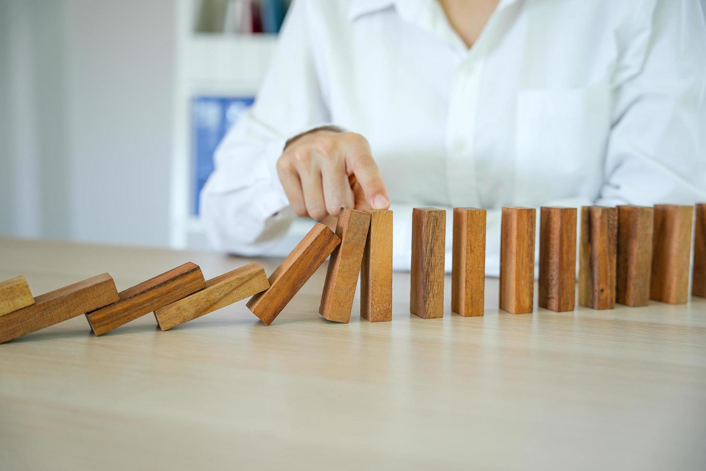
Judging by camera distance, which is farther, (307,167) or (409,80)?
(409,80)

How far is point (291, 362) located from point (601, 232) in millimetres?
354

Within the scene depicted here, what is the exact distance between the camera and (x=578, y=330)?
47 cm

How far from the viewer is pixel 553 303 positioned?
0.54 metres

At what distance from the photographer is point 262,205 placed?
2.64 ft

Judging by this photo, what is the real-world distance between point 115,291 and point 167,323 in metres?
0.05

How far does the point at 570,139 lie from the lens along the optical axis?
900 millimetres

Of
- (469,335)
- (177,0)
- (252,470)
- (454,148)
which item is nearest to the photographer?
(252,470)

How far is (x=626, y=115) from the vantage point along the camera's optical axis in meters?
0.90

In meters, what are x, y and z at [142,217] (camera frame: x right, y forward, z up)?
(-0.90, 2.29, 0.08)

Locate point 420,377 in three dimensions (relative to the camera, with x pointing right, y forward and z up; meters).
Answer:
(0.04, 0.34, -0.09)

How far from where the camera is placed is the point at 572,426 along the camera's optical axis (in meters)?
0.28

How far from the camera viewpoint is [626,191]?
88 cm

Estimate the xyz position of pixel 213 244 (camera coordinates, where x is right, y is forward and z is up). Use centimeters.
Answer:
(-25, 96, -2)

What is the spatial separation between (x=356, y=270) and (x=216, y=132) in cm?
145

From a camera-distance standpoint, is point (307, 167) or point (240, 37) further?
point (240, 37)

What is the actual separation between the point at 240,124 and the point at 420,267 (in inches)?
23.7

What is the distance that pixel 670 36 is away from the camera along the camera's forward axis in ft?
2.80

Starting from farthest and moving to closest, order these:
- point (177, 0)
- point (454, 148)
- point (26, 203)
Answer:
point (26, 203) > point (177, 0) > point (454, 148)

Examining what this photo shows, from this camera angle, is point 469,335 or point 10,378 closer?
point 10,378

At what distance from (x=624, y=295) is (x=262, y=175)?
0.50 meters

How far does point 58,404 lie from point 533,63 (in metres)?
0.87

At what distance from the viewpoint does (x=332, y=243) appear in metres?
0.48
